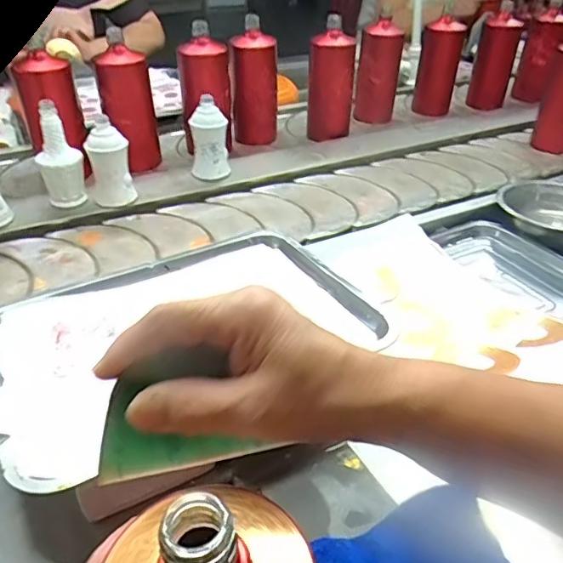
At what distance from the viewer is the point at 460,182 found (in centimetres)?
91.1

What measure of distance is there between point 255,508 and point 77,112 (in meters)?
0.78

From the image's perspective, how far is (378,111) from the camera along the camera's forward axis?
1.16 metres

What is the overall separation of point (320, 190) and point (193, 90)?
29.3cm

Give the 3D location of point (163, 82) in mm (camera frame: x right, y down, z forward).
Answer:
(-268, -453, 1207)

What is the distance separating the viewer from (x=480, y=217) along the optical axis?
76.5 centimetres

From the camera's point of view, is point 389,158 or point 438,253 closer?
point 438,253

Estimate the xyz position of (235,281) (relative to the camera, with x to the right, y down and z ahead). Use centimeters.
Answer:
(-5.3, 0.0, 60.8)

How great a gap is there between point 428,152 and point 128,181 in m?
0.56

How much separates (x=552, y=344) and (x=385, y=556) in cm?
30.9

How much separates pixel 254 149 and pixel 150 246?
380 mm

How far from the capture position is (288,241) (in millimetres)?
642

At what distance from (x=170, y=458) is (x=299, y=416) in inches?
2.77

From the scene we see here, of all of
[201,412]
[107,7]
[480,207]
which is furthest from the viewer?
[107,7]

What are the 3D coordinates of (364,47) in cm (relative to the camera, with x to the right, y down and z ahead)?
(17.7, -50.0, 113.0)

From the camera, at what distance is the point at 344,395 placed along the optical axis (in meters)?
0.22

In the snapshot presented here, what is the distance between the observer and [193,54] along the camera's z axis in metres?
0.89

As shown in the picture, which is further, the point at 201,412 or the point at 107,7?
the point at 107,7

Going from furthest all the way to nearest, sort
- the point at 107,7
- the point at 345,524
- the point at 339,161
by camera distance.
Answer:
the point at 107,7
the point at 339,161
the point at 345,524

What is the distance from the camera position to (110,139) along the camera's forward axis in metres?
0.73

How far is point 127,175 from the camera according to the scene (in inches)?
29.98

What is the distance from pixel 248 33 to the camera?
95.7 centimetres

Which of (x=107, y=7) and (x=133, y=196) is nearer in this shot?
(x=133, y=196)
